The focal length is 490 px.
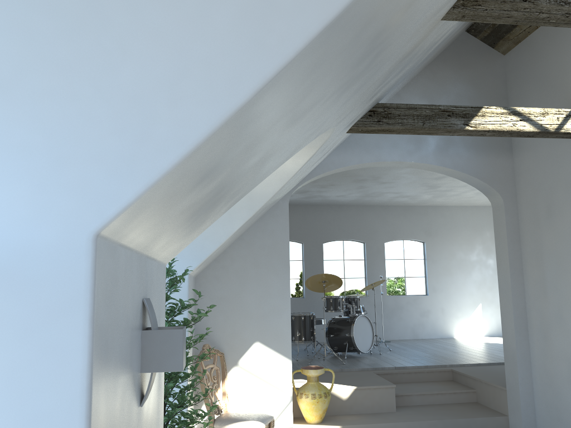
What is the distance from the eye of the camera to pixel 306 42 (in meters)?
1.00

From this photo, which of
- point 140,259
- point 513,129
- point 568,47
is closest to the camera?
point 140,259

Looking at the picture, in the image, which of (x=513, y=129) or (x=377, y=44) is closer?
(x=377, y=44)

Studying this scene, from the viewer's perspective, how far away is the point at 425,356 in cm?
811

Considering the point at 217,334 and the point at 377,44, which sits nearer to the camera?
the point at 377,44

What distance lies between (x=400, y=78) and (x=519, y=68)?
100 inches

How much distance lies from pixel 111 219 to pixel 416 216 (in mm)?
10692

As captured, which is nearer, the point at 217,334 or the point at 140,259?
the point at 140,259

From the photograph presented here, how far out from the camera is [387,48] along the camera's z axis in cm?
194

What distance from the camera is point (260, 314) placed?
5.28 metres

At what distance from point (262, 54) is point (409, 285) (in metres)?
10.6

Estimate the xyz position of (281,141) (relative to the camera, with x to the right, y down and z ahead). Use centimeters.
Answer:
(-1, -27, 184)

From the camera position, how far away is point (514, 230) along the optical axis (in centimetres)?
582

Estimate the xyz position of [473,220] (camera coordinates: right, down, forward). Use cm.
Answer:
(429, 16, 1131)

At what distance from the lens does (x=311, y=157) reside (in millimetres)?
3782

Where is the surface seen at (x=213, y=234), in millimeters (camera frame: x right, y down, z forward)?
(-601, 169, 4117)

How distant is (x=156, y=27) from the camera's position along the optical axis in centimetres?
95

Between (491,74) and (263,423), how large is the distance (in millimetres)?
4806

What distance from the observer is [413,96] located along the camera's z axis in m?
5.89

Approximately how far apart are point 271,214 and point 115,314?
4328 mm

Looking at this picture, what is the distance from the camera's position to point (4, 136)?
95 centimetres

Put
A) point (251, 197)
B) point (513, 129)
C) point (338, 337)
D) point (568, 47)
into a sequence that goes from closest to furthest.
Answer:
point (251, 197)
point (513, 129)
point (568, 47)
point (338, 337)

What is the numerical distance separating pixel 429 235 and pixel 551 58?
20.4 feet
